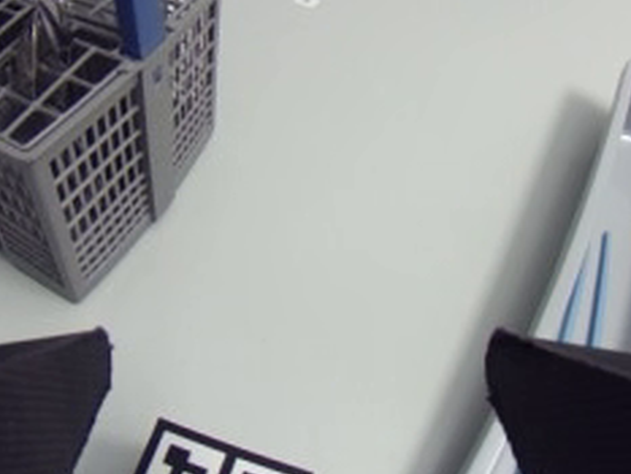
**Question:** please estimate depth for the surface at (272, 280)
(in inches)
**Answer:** approx. 12.7 inches

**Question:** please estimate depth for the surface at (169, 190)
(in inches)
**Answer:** approx. 12.9 inches

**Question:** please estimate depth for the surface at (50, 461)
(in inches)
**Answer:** approx. 3.2 inches

